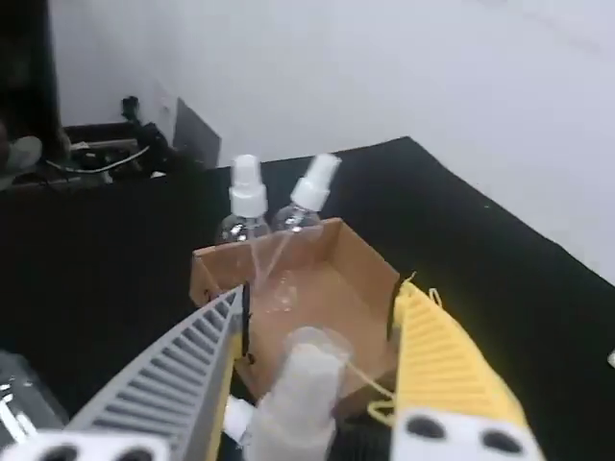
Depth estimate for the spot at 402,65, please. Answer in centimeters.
Somewhere near 74.7 cm.
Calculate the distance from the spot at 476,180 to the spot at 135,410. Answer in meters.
About 0.695 m, straight-line.
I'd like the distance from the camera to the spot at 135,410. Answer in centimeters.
Close to 8.2 cm.
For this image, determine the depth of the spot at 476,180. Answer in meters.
Close to 0.692 m.
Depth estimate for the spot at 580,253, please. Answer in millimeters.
Depth: 603 mm.
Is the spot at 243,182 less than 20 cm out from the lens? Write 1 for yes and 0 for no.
0
